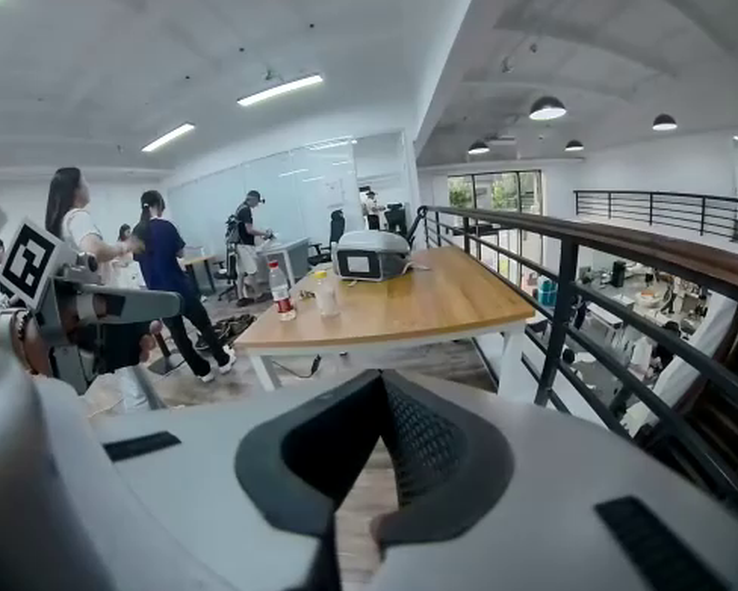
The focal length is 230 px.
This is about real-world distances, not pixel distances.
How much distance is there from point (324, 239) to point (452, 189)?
13.766 feet

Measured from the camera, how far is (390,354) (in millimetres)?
1815

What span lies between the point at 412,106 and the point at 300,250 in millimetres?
3246

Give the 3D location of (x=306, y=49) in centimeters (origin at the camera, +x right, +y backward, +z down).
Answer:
(-97.5, -208.5, -341.5)

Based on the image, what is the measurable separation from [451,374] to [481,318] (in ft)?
3.200

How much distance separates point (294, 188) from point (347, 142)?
127.4 centimetres

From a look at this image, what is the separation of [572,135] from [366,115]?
617.6 centimetres

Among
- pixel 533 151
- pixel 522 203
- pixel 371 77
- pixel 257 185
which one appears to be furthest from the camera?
pixel 522 203

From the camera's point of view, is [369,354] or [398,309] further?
[369,354]

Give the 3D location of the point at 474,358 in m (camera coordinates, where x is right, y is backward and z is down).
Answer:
(0.746, -1.560, 0.475)

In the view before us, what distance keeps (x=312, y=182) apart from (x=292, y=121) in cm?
122.0

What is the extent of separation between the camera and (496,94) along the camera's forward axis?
334.5 centimetres

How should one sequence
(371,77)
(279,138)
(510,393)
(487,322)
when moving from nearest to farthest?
1. (487,322)
2. (510,393)
3. (371,77)
4. (279,138)

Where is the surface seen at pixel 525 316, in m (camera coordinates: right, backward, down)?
(0.479, -0.625, 0.079)

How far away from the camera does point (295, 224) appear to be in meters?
4.045

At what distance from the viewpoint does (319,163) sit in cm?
363.8

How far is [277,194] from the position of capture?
12.764 feet

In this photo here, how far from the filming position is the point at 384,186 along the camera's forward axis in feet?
16.126

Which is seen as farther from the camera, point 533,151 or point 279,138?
point 533,151

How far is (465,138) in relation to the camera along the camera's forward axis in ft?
16.364

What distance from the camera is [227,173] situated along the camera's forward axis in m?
3.834

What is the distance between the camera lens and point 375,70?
278.0cm

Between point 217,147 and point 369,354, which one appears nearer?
point 369,354
